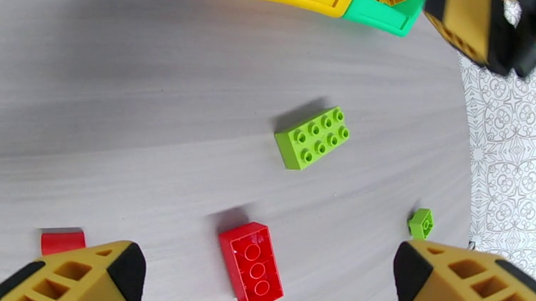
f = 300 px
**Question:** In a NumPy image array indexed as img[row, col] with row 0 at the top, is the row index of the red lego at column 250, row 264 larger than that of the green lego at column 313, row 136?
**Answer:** yes

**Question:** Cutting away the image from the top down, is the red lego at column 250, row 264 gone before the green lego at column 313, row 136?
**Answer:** no

